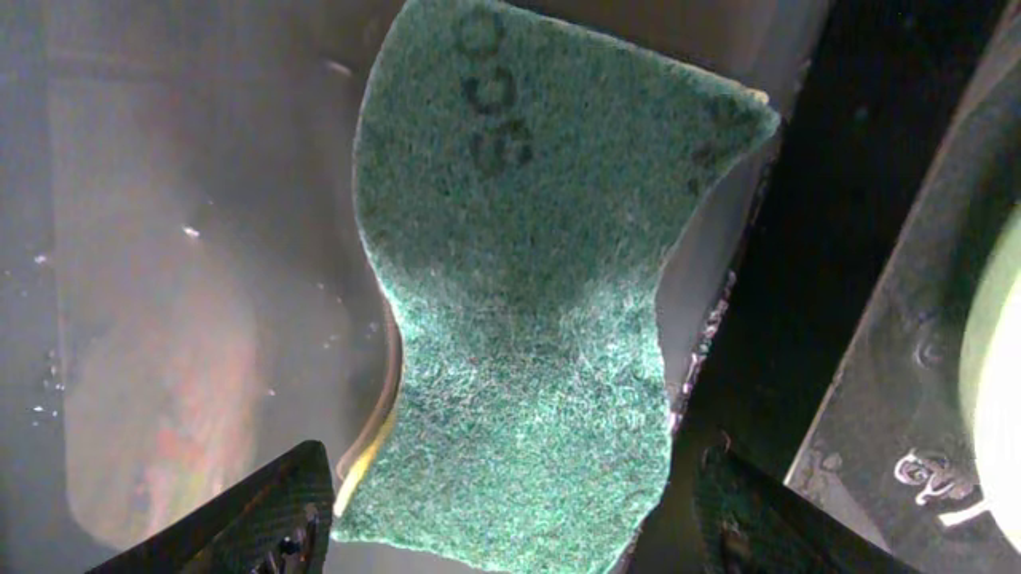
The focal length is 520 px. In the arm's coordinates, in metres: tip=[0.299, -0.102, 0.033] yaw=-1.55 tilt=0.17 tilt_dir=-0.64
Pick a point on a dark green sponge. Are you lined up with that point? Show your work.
Dark green sponge: pixel (551, 142)
Spot straight below the gripper: (494, 370)
Error right in the picture ≈ 0.010 m
Error up in the picture ≈ 0.057 m
Picture right, in the arm's axes = (cos(yaw), sin(yaw)) = (cos(-1.55), sin(-1.55)) = (0.021, -1.000)
Picture up, in the arm's axes = (-sin(yaw), cos(yaw)) = (1.000, 0.021)
Move = error right × picture right + error up × picture up = 0.010 × (0.021, -1.000) + 0.057 × (1.000, 0.021) = (0.057, -0.009) m
Target = tip + move = (0.299, -0.102) + (0.057, -0.009) = (0.356, -0.111) m
Length of the move = √(0.057² + (-0.009)²) = 0.058 m
Lined up (within 0.02 m)? 0.058 ≥ 0.02, so no
